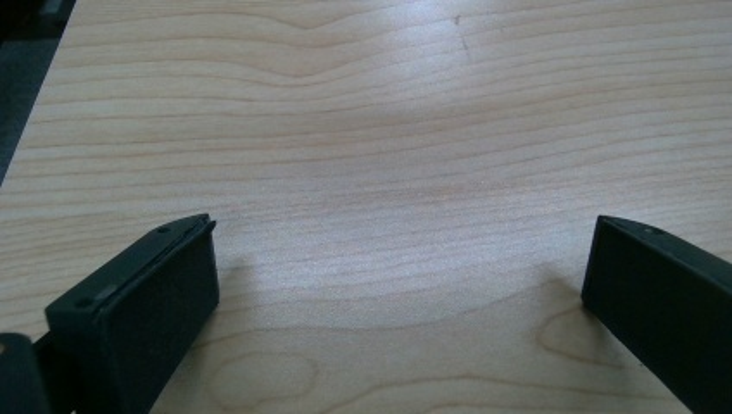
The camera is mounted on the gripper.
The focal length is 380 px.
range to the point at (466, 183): 4 inches.
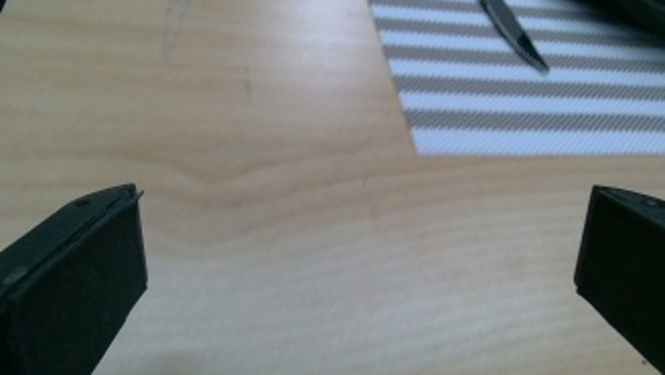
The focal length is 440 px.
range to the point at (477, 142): 8 inches.
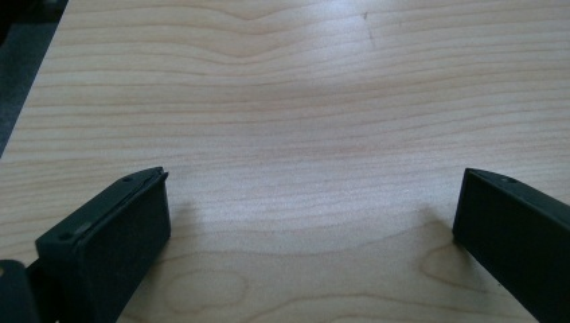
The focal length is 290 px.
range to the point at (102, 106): 5 inches.
